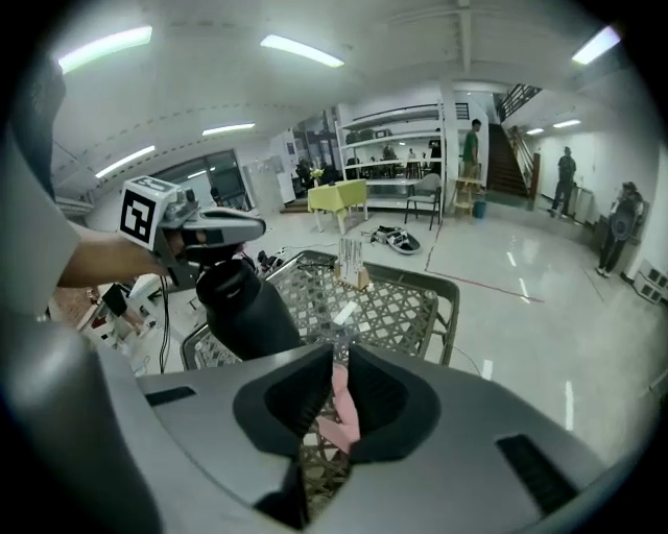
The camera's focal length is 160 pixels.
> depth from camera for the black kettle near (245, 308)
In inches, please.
Looks like 8.1in.
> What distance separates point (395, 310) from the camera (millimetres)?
Close to 367mm.
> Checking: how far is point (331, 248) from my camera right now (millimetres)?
Its depth is about 2125mm.
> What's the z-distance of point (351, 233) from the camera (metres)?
Its depth is about 2.449m.
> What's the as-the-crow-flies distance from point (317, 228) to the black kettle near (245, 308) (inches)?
Close to 110.3in.
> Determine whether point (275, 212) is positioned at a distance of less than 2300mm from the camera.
no
